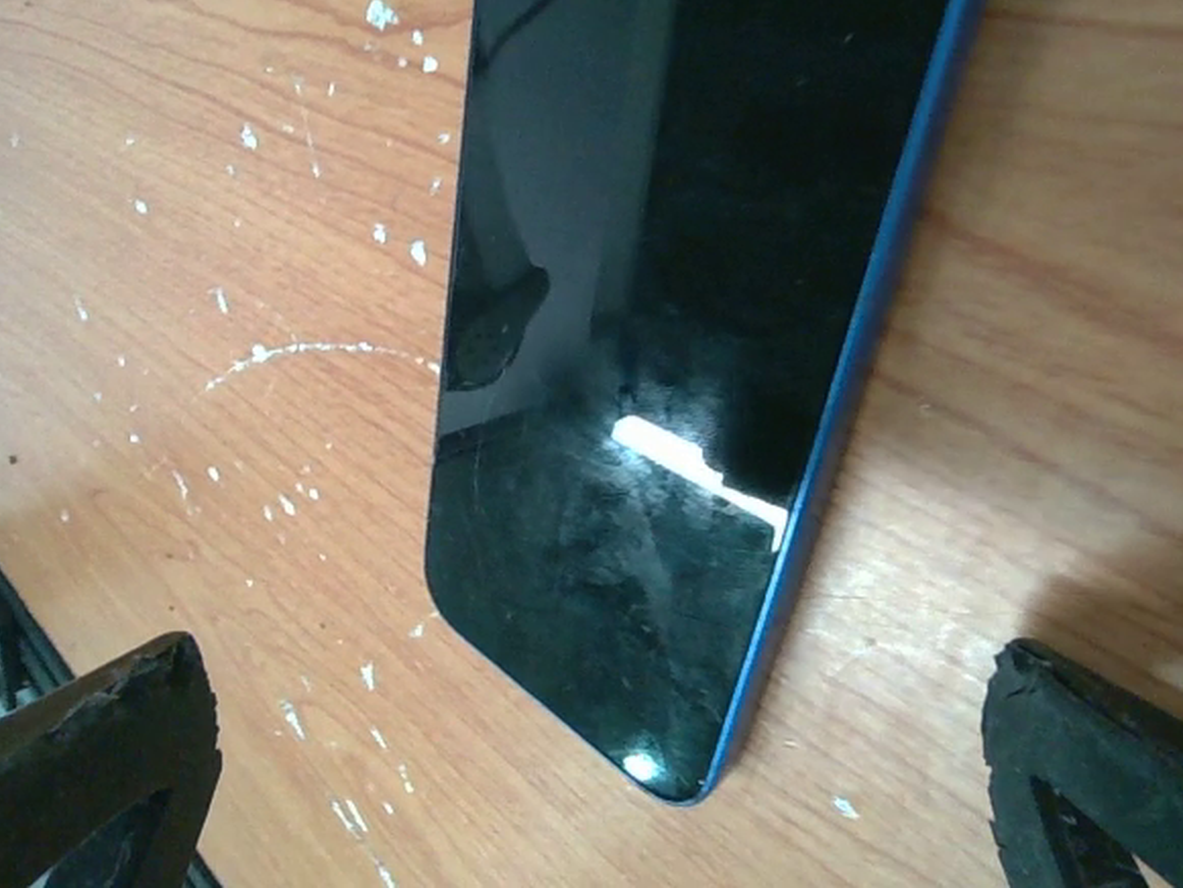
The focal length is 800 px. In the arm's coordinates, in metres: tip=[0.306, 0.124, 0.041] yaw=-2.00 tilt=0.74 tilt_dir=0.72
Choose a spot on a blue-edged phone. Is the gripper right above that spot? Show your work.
Blue-edged phone: at (668, 318)
Going straight down, the gripper lands at: (708, 597)
Gap right in the picture ≈ -0.006 m
Gap up in the picture ≈ 0.039 m
Picture right, in the arm's axes = (cos(yaw), sin(yaw)) = (cos(-2.00), sin(-2.00)) = (-0.416, -0.909)
Picture up, in the arm's axes = (-sin(yaw), cos(yaw)) = (0.909, -0.416)
Move = gap right * picture right + gap up * picture up = -0.006 * (-0.416, -0.909) + 0.039 * (0.909, -0.416) = (0.038, -0.011) m
New position = tip + move = (0.306, 0.124) + (0.038, -0.011) = (0.344, 0.113) m
Length of the move = sqrt(0.038^2 + (-0.011)^2) = 0.040 m
Lined up (within 0.02 m)? 0.040 >= 0.02, so no
